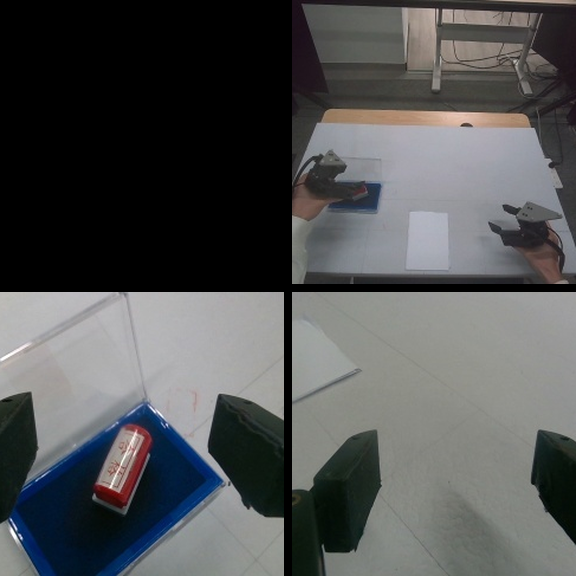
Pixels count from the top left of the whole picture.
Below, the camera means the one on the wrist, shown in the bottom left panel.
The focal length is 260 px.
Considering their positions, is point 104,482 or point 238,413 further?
point 104,482

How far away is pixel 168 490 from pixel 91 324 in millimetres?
177

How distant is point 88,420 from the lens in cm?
21.1

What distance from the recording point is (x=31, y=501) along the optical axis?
16.7 centimetres

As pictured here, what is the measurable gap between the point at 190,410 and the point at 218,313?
0.382 feet

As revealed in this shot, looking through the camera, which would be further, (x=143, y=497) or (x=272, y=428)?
(x=143, y=497)

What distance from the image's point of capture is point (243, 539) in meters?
0.188

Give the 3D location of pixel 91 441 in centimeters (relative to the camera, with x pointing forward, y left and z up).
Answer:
(18.7, 3.7, -0.6)

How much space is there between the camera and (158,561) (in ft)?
0.579

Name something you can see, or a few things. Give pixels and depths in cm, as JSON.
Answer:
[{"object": "red stamp", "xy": [123, 467], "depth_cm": 15.1}]

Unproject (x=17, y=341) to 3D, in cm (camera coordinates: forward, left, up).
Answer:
(23.5, 12.1, 9.1)

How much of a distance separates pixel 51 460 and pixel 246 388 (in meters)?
0.177

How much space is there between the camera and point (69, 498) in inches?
6.75

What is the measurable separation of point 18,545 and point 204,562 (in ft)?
0.420

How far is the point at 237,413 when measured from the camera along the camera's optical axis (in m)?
0.097

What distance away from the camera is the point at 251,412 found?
9.6cm

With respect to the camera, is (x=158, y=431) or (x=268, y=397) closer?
(x=158, y=431)

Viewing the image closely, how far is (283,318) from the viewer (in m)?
0.272
